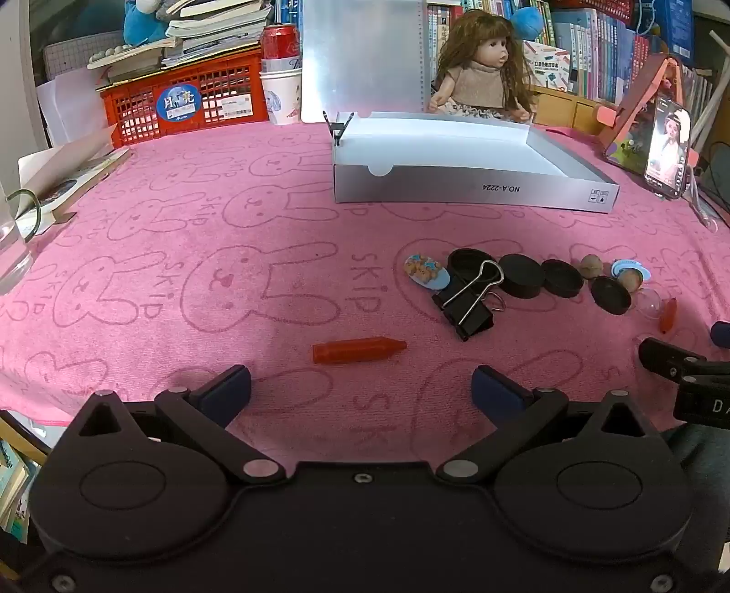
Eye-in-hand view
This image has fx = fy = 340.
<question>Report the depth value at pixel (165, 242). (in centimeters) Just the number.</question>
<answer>24.9</answer>
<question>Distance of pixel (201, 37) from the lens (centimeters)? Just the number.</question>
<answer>44.3</answer>
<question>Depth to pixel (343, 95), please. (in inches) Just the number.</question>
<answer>20.0</answer>
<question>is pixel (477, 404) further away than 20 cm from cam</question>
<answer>no</answer>
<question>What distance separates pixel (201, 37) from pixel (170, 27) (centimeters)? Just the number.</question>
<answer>7.7</answer>
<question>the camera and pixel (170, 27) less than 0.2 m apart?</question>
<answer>no</answer>
